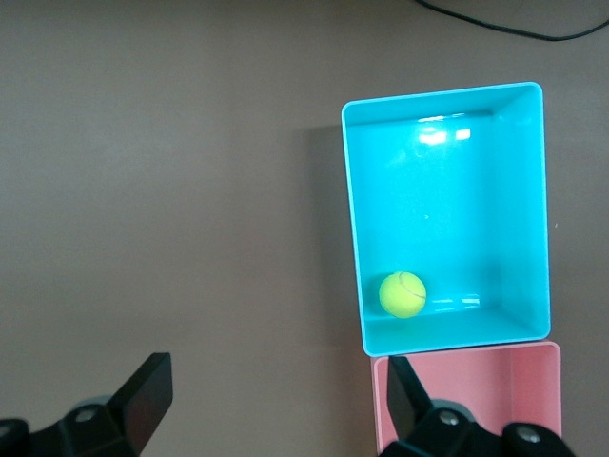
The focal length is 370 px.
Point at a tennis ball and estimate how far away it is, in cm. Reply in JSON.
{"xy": [402, 294], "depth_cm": 50.9}
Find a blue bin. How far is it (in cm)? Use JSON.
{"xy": [447, 166], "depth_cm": 54.2}
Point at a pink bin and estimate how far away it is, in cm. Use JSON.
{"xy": [508, 383], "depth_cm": 57.6}
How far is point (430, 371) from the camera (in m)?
0.575
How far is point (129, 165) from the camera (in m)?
0.544
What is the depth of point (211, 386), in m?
0.580
